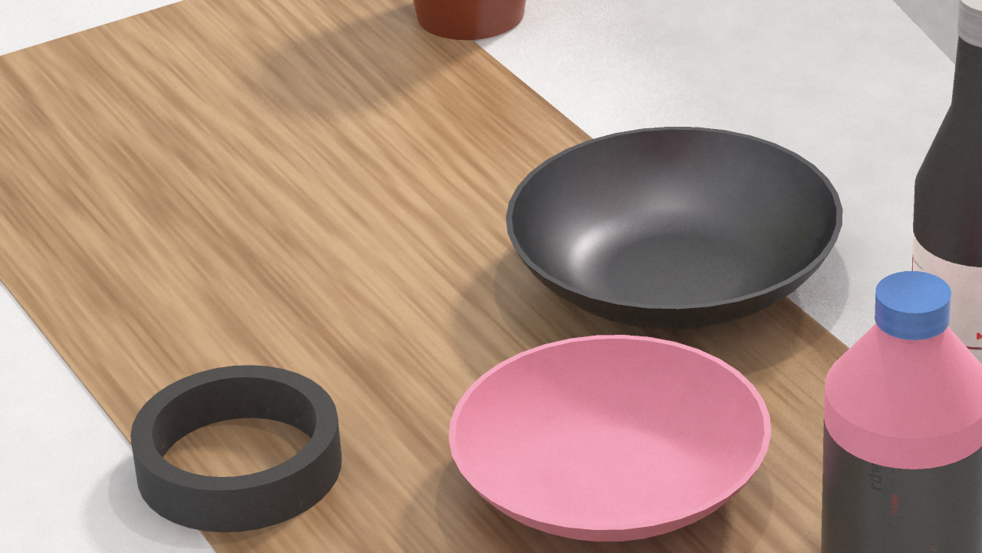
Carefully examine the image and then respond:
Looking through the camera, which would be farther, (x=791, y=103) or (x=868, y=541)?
(x=791, y=103)

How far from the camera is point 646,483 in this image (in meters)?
1.271

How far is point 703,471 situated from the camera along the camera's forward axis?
1.273m

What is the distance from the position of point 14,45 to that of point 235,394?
412 mm

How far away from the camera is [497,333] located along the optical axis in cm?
138.1

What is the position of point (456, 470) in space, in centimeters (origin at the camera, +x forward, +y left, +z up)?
(129.2, 1.6, -8.9)

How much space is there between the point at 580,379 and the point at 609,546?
0.105 m

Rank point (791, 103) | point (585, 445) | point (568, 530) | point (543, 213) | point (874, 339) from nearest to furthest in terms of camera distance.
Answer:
point (874, 339) < point (568, 530) < point (585, 445) < point (543, 213) < point (791, 103)

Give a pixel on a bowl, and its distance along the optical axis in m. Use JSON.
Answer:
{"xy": [674, 225], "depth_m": 1.447}

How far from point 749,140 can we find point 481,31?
237 mm

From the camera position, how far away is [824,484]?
117.0 cm

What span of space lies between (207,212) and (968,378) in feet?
1.647

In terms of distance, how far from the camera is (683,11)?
1.648 m

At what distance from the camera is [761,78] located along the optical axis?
1.578 meters

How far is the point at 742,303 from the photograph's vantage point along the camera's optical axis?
1.329 m

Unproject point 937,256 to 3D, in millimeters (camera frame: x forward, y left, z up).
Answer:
(1213, -193, 9)

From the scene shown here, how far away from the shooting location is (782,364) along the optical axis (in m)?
1.348

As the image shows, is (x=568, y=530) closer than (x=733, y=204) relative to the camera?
Yes
